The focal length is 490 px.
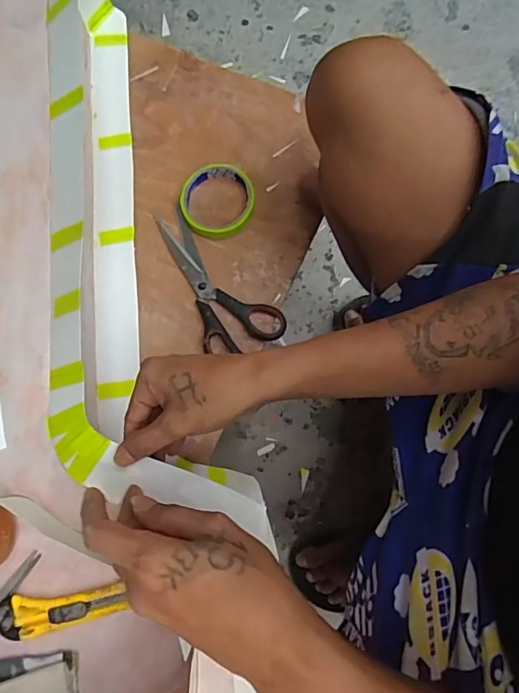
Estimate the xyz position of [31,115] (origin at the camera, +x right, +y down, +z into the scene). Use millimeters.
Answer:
(-221, -224, 471)

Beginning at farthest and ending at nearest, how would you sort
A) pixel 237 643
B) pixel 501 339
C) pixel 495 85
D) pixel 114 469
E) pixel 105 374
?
pixel 495 85
pixel 105 374
pixel 114 469
pixel 501 339
pixel 237 643

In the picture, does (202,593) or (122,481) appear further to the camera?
(122,481)

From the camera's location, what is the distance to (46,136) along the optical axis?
469 millimetres

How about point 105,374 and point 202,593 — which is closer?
point 202,593

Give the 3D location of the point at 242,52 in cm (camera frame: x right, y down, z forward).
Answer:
(-3.3, -56.9, 94.3)

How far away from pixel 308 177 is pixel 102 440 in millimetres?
399

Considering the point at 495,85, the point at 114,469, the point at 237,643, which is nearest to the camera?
the point at 237,643

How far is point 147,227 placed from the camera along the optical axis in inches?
23.35

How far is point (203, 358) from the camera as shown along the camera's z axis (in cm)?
36.3

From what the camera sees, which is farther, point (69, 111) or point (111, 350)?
point (111, 350)

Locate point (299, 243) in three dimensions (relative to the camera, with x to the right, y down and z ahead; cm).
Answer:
(4.9, -12.4, 58.6)

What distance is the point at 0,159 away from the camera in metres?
0.463

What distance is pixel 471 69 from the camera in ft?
3.009

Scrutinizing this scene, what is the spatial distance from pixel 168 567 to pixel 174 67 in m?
0.616

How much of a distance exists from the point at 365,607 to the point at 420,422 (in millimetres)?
182

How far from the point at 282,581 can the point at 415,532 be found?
19.9 centimetres

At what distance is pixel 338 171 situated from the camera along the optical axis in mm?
428

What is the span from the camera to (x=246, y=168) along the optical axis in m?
0.605

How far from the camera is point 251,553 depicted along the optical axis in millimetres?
280

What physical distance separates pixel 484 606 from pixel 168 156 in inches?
22.67

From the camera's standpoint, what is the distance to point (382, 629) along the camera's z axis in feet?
1.402

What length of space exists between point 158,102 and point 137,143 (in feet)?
0.219
